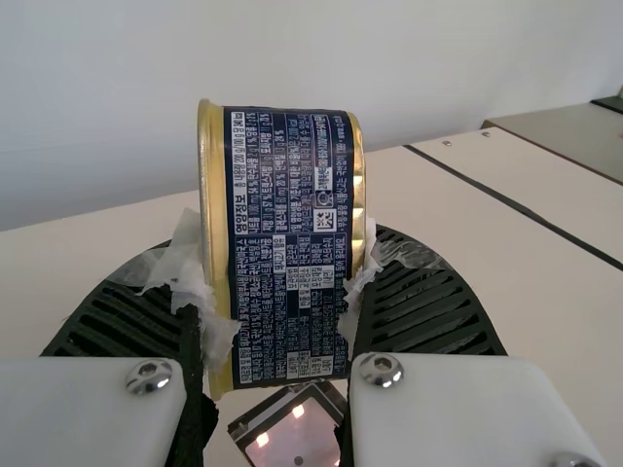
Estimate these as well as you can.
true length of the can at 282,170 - 7.9 centimeters
